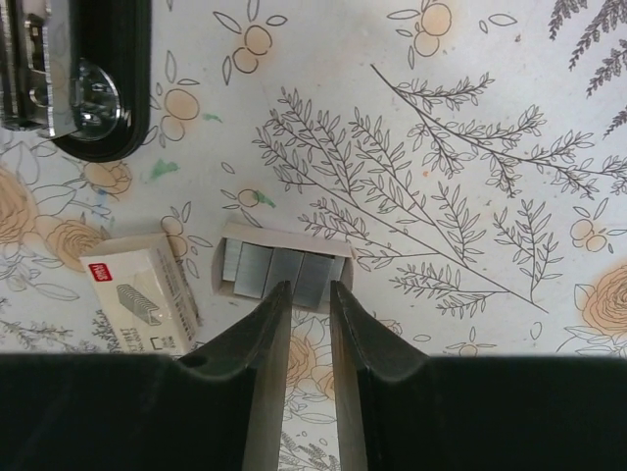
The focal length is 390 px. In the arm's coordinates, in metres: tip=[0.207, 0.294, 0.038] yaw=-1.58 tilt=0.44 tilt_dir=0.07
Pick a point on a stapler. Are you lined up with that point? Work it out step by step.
Stapler: at (74, 56)
Spot straight below the gripper: (311, 271)
Offset right in the picture: about -0.071 m
Offset up in the picture: about 0.081 m
Picture right, in the arm's axes = (cos(yaw), sin(yaw)) = (cos(-1.58), sin(-1.58)) = (-0.009, -1.000)
Picture up, in the arm's axes = (-sin(yaw), cos(yaw)) = (1.000, -0.009)
Move = offset right * picture right + offset up * picture up = -0.071 * (-0.009, -1.000) + 0.081 * (1.000, -0.009) = (0.082, 0.070) m
Goal = tip + move = (0.207, 0.294) + (0.082, 0.070) = (0.289, 0.364) m
Length of the move = sqrt(0.082^2 + 0.070^2) = 0.108 m
Lined up (within 0.02 m)? 0.108 >= 0.02, so no
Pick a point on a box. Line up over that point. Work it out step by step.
Box: at (140, 287)
Spot straight below the gripper: (311, 271)
Offset right in the picture: about -0.070 m
Offset up in the picture: about -0.005 m
Picture right, in the arm's axes = (cos(yaw), sin(yaw)) = (cos(-1.58), sin(-1.58)) = (-0.009, -1.000)
Picture up, in the arm's axes = (-sin(yaw), cos(yaw)) = (1.000, -0.009)
Move = offset right * picture right + offset up * picture up = -0.070 * (-0.009, -1.000) + (-0.005) * (1.000, -0.009) = (-0.004, 0.070) m
Goal = tip + move = (0.207, 0.294) + (-0.004, 0.070) = (0.203, 0.364) m
Length of the move = sqrt((-0.004)^2 + 0.070^2) = 0.070 m
Already lined up (within 0.02 m)? 0.070 >= 0.02, so no
